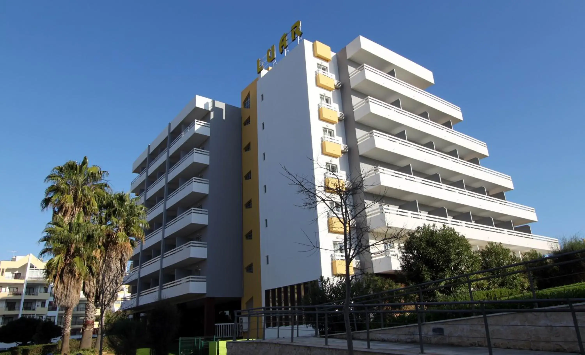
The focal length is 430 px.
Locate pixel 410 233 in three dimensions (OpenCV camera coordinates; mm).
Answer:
(6737, 3188, 24266)

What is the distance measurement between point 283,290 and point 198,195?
12.0m

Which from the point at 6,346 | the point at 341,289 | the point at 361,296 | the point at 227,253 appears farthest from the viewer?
the point at 6,346

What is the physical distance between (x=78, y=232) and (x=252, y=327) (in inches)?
523

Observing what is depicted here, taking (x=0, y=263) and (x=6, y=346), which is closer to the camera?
(x=6, y=346)

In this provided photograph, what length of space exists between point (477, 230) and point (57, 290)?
28940mm

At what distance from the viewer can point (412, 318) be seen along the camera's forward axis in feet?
48.7

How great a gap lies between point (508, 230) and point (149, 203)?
118ft

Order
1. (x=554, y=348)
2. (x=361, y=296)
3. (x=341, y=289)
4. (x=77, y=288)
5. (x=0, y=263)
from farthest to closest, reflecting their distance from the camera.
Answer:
(x=0, y=263)
(x=77, y=288)
(x=341, y=289)
(x=361, y=296)
(x=554, y=348)

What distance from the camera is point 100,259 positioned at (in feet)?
92.1

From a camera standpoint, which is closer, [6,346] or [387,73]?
[387,73]

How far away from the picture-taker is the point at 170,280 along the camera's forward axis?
131 feet

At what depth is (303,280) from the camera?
27.4 m

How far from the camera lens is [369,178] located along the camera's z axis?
96.2 ft

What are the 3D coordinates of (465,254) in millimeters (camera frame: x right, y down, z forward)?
(9273, 4144, 22734)

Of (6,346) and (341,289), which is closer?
(341,289)

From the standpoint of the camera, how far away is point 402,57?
3700 cm

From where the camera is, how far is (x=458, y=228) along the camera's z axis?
30.9 m

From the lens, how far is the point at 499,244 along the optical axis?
2781 cm

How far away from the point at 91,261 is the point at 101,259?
1428 mm

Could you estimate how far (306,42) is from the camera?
106 feet

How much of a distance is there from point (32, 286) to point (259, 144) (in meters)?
68.0

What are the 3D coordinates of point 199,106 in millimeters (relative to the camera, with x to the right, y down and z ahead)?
(-8364, -6398, 38281)
